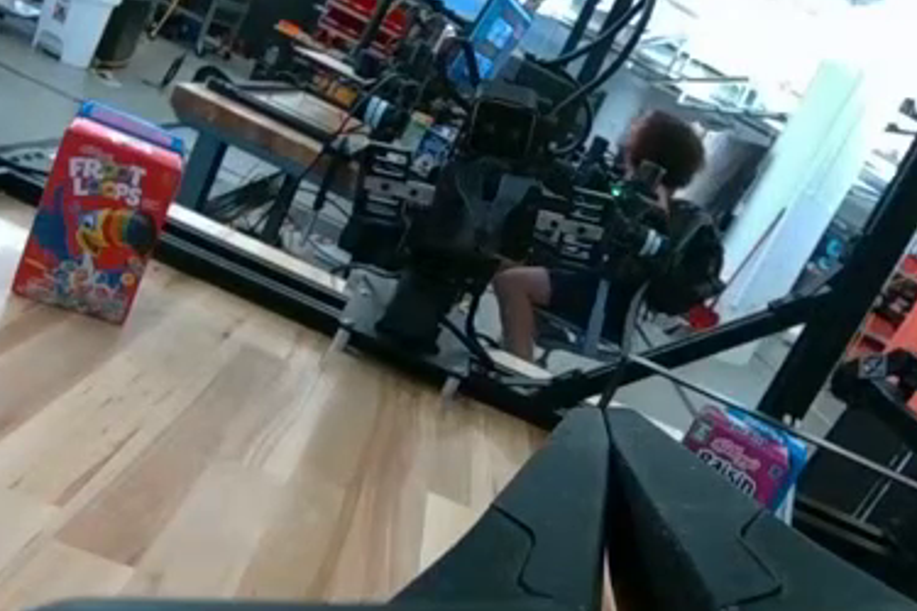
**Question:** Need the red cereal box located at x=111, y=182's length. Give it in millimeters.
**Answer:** 138

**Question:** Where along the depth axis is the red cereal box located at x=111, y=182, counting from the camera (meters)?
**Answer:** 0.519

